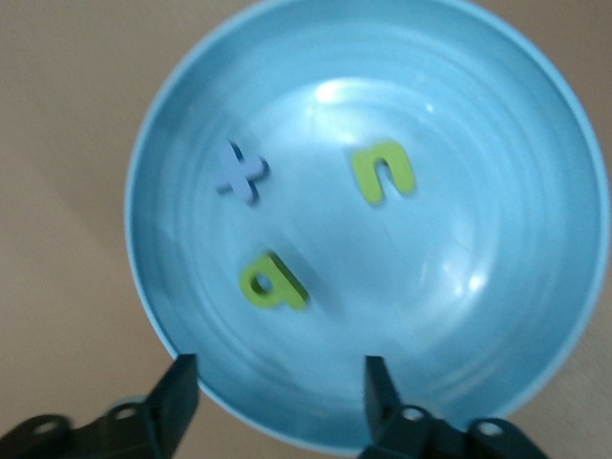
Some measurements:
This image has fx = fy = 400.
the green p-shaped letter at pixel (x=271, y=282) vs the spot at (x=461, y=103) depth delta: 3 cm.
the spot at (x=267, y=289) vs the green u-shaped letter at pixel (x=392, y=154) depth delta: 3 cm.
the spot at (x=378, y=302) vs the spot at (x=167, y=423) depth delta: 7 cm.
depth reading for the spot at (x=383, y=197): 18 cm.
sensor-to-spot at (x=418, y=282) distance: 19 cm.
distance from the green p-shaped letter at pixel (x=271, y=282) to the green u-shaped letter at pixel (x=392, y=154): 8 cm.
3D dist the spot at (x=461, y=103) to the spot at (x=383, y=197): 5 cm.
